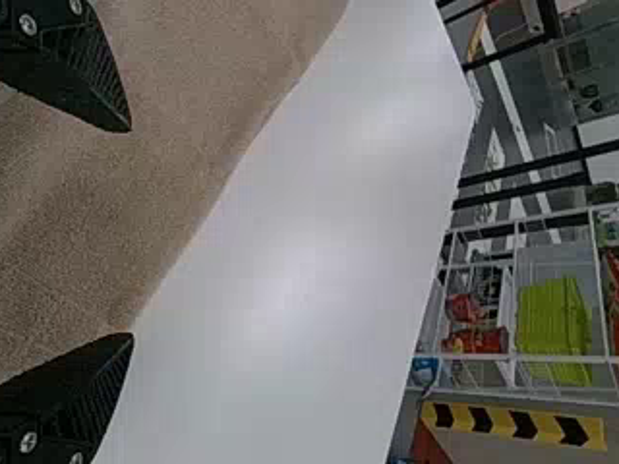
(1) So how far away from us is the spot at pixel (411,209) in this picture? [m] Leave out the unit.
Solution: 0.642
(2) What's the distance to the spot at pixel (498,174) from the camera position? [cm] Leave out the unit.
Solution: 219.6
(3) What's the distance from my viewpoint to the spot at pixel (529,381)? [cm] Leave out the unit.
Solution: 159.7
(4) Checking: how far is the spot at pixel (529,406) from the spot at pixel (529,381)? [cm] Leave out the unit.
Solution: 44.5
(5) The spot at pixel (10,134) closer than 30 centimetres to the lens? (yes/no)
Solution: Yes
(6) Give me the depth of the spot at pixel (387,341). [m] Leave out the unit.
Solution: 0.529
